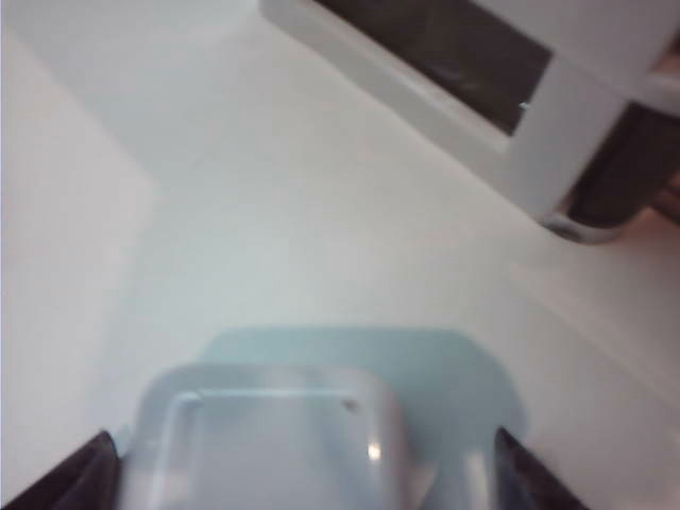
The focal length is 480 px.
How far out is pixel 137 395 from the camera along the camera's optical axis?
114 mm

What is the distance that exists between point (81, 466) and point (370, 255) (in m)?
0.085

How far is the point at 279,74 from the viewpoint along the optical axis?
0.178 m

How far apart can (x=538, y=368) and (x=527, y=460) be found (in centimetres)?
4.3

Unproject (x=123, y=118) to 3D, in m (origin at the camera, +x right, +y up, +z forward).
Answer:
(-0.074, 0.046, 0.160)

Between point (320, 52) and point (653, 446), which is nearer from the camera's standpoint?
point (653, 446)

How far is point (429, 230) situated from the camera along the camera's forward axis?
0.481 ft

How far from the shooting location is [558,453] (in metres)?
0.115

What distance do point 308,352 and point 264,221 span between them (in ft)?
0.141

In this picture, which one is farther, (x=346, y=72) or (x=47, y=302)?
(x=346, y=72)

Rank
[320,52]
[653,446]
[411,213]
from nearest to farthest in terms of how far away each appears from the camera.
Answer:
[653,446], [411,213], [320,52]

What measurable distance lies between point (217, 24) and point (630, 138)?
15.6 cm

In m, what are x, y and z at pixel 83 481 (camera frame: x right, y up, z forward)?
(-0.046, -0.039, 0.084)

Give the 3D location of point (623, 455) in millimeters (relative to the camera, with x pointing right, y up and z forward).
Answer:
(65, -47, 116)

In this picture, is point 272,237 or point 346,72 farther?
point 346,72

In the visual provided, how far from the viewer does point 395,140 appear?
0.543 feet

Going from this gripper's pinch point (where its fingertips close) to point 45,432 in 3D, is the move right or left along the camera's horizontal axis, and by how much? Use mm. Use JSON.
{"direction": "left", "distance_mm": 58}

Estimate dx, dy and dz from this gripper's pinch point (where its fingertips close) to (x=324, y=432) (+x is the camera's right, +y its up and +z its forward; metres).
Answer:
(0.004, 0.001, 0.006)

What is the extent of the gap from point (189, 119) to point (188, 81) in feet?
0.063

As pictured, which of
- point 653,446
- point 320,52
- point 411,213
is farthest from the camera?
point 320,52

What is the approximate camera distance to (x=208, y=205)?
0.145 meters

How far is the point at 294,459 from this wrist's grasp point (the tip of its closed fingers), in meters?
0.004

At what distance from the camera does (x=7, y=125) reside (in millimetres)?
154

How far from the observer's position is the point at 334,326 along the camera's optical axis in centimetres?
12.7

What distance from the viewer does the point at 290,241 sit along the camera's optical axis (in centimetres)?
14.0
